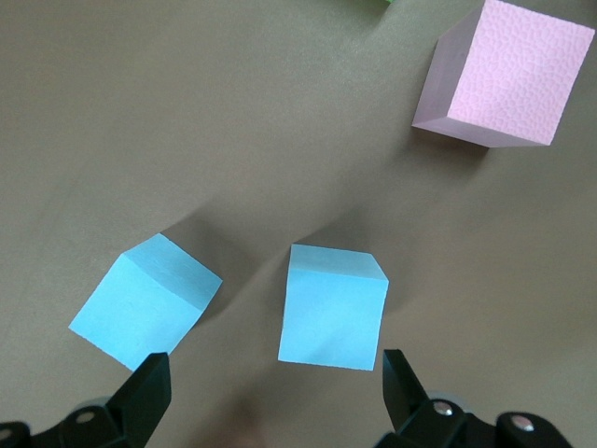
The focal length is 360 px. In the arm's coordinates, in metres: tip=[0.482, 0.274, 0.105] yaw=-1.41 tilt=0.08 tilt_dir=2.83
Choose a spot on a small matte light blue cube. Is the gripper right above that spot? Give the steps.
Small matte light blue cube: at (337, 288)
Spot straight below the gripper: (284, 309)
Error right in the image ≈ 0.031 m
Error up in the image ≈ 0.012 m
Image right, in the arm's axes = (cos(yaw), sin(yaw)) = (cos(-1.41), sin(-1.41)) = (0.160, -0.987)
Image up, in the arm's axes = (-sin(yaw), cos(yaw)) = (0.987, 0.160)
Move = error right × image right + error up × image up = 0.031 × (0.160, -0.987) + 0.012 × (0.987, 0.160) = (0.017, -0.029) m
New position = tip + move = (0.482, 0.274) + (0.017, -0.029) = (0.499, 0.245) m
Length of the move = √(0.017² + (-0.029)²) = 0.034 m
Lined up (within 0.02 m)? 0.034 ≥ 0.02, so no
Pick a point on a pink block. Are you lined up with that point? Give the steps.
Pink block: at (505, 69)
Spot straight below the gripper: (284, 309)
Error right in the image ≈ 0.117 m
Error up in the image ≈ 0.132 m
Image right, in the arm's axes = (cos(yaw), sin(yaw)) = (cos(-1.41), sin(-1.41)) = (0.160, -0.987)
Image up, in the arm's axes = (-sin(yaw), cos(yaw)) = (0.987, 0.160)
Move = error right × image right + error up × image up = 0.117 × (0.160, -0.987) + 0.132 × (0.987, 0.160) = (0.149, -0.094) m
New position = tip + move = (0.482, 0.274) + (0.149, -0.094) = (0.631, 0.180) m
Length of the move = √(0.149² + (-0.094)²) = 0.176 m
Lined up (within 0.02 m)? 0.176 ≥ 0.02, so no
